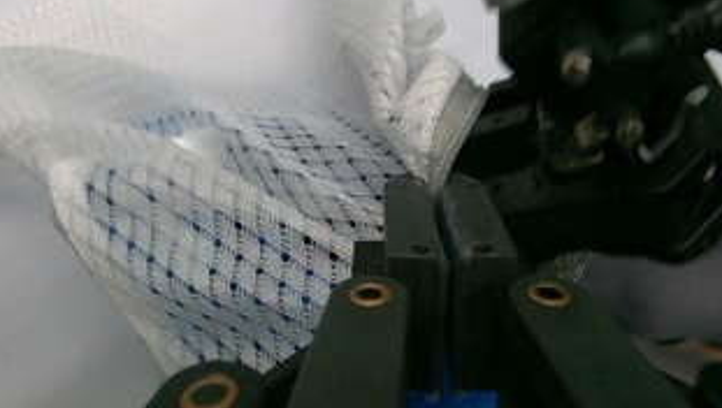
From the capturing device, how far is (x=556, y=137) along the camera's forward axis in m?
0.114

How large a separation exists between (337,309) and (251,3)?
1.052 feet

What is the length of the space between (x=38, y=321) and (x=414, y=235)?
0.173m

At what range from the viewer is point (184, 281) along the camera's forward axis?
0.143 metres

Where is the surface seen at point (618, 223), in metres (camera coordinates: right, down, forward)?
(0.052, 0.004, 0.099)

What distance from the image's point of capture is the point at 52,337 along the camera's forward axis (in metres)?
0.189

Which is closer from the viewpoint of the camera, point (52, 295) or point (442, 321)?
point (442, 321)

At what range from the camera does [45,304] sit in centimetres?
19.6

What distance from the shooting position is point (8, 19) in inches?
12.25

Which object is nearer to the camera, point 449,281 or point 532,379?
point 532,379

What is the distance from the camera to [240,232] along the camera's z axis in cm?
14.6

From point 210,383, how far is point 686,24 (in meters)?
0.094

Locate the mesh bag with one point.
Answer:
(189, 151)

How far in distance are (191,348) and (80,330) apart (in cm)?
6.3

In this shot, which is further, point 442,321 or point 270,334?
point 270,334

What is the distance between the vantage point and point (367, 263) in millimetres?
88

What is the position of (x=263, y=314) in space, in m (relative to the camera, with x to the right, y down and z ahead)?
(-0.028, 0.032, 0.147)

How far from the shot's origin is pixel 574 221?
104mm
